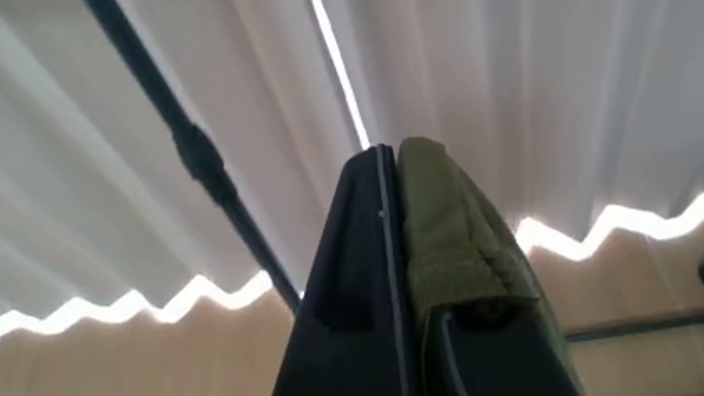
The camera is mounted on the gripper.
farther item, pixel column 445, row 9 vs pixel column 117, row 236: Pixel column 117, row 236.
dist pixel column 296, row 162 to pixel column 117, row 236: 40.6 centimeters.
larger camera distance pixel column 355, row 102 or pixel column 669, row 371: Pixel column 669, row 371.
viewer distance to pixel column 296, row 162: 96.3 centimeters.
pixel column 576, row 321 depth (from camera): 109.5 centimeters.
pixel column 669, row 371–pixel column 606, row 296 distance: 17.3 centimeters.
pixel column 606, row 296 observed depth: 110.3 centimeters.
